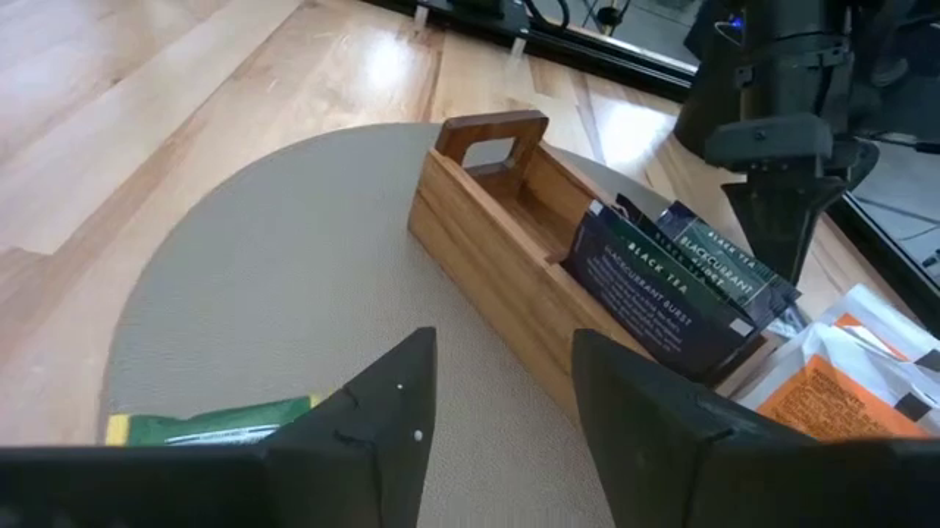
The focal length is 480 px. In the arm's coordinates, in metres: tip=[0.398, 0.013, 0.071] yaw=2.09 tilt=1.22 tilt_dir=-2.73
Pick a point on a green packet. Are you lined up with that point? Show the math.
Green packet: pixel (243, 424)
Where the gripper would land if lowered vertically: (427, 495)
Offset right in the picture ≈ -0.064 m
Offset up in the picture ≈ 0.011 m
Picture right, in the arm's axes = (cos(yaw), sin(yaw)) = (cos(2.09), sin(2.09)) = (-0.496, 0.868)
Picture up, in the arm's axes = (-sin(yaw), cos(yaw)) = (-0.868, -0.496)
Move = offset right × picture right + offset up × picture up = -0.064 × (-0.496, 0.868) + 0.011 × (-0.868, -0.496) = (0.022, -0.061) m
Goal = tip + move = (0.398, 0.013) + (0.022, -0.061) = (0.420, -0.048) m
Distance to move = √(0.022² + (-0.061)²) = 0.065 m
Lined up (within 0.02 m)? 0.065 ≥ 0.02, so no
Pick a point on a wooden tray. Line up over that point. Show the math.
Wooden tray: pixel (497, 211)
Where the gripper would land if lowered vertically: (427, 495)
Offset right in the picture ≈ 0.012 m
Offset up in the picture ≈ 0.101 m
Picture right, in the arm's axes = (cos(yaw), sin(yaw)) = (cos(2.09), sin(2.09)) = (-0.496, 0.868)
Picture up, in the arm's axes = (-sin(yaw), cos(yaw)) = (-0.868, -0.496)
Move = offset right × picture right + offset up × picture up = 0.012 × (-0.496, 0.868) + 0.101 × (-0.868, -0.496) = (-0.094, -0.040) m
Goal = tip + move = (0.398, 0.013) + (-0.094, -0.040) = (0.304, -0.027) m
Distance to move = √((-0.094)² + (-0.040)²) = 0.102 m
Lined up already (within 0.02 m)? 0.102 ≥ 0.02, so no
